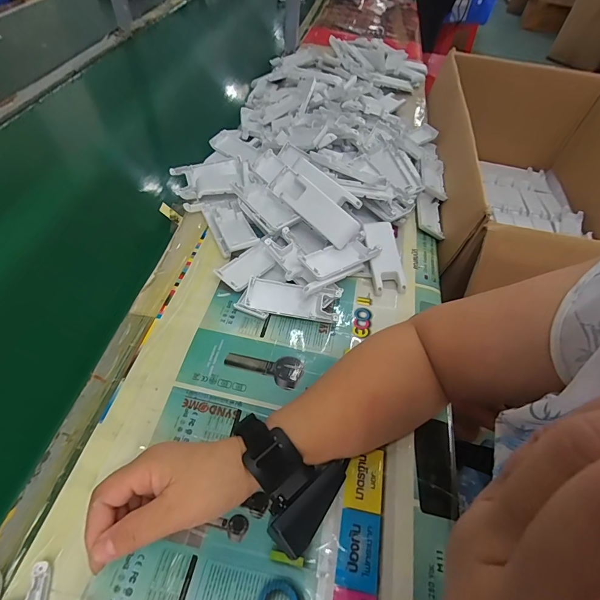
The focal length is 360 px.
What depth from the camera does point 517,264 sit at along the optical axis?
15.89 inches

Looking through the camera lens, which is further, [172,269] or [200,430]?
[172,269]

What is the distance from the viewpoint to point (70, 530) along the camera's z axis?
27.4cm

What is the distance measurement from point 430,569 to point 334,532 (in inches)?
2.99

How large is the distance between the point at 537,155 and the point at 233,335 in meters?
0.96

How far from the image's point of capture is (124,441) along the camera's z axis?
1.034ft

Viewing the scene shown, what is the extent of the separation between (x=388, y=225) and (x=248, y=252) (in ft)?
0.62

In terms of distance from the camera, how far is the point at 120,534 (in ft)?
0.74

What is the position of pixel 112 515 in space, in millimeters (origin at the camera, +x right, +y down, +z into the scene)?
(-125, 144, 239)

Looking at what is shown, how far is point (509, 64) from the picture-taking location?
0.72 metres

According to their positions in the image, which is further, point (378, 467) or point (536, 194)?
point (536, 194)

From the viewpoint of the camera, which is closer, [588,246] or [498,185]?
[588,246]

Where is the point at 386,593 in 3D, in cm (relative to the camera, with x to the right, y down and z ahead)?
(6.4, 21.7, 26.5)

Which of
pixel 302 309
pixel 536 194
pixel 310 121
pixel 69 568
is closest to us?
pixel 69 568

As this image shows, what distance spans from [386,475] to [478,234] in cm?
29.7

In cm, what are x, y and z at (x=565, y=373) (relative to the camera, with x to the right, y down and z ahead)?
(15.8, 4.4, 21.3)

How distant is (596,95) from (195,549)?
3.456ft

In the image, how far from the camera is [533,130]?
86.3 cm

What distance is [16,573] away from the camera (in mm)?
251

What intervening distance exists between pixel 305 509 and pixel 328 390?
0.09 meters

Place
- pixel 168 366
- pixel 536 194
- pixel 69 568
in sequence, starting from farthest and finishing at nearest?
pixel 536 194 > pixel 168 366 > pixel 69 568

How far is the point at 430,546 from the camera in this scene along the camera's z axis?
0.28 m

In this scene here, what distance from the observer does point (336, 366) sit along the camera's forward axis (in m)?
0.32
